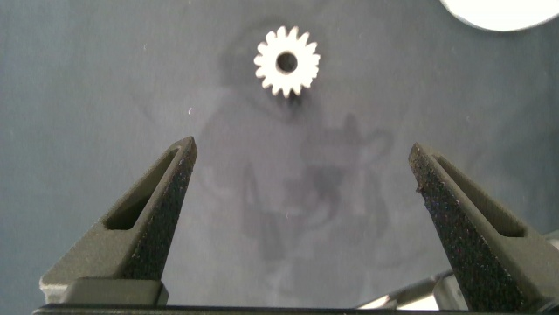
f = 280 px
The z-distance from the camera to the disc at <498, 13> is 8.0 inches.
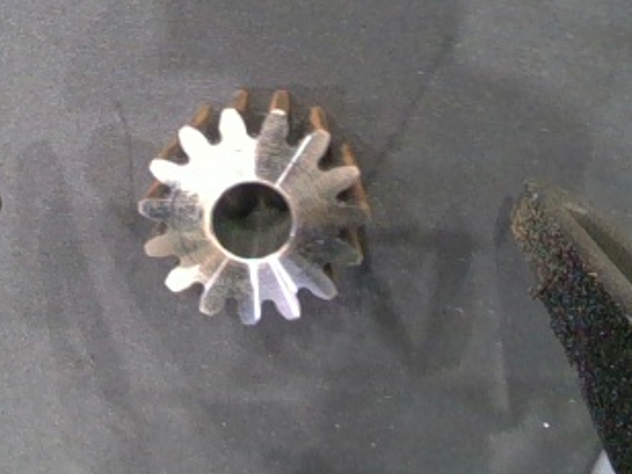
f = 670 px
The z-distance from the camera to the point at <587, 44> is 5.5 inches.
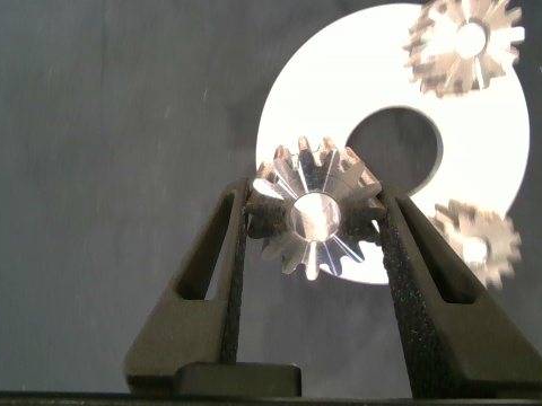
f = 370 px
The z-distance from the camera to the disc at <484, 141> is 7.2 inches.
